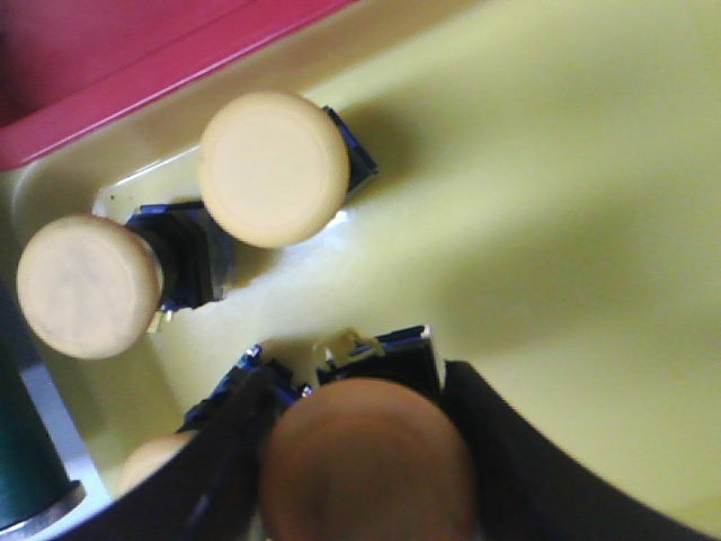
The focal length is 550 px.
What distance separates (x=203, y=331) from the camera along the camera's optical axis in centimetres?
22.8

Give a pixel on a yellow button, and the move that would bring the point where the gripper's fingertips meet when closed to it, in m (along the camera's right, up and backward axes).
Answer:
(366, 462), offset (-0.001, 0.000, 0.031)

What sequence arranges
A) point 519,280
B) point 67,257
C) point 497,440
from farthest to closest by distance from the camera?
point 519,280
point 67,257
point 497,440

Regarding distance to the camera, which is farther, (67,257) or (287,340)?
(287,340)

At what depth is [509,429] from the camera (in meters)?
0.085

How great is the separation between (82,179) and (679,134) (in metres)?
0.220

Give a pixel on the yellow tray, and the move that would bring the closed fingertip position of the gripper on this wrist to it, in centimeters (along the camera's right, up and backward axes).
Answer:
(564, 225), offset (7.5, 4.4, -9.1)

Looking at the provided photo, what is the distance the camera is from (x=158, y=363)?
230mm

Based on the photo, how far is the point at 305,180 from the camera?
0.447 feet

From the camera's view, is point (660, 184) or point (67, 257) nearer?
point (67, 257)

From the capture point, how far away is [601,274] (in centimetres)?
20.9

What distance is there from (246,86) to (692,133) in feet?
0.521

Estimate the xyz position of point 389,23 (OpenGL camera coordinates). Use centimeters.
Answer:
(1.1, 8.2, -19.5)

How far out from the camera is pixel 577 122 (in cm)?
20.2

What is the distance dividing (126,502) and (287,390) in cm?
15.5

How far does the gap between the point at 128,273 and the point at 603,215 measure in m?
0.163

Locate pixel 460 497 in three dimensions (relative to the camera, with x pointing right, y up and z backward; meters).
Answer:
(0.016, -0.037, -0.085)

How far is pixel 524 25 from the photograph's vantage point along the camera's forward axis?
0.657 feet

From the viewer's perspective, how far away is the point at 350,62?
0.205 metres

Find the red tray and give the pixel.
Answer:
(134, 69)
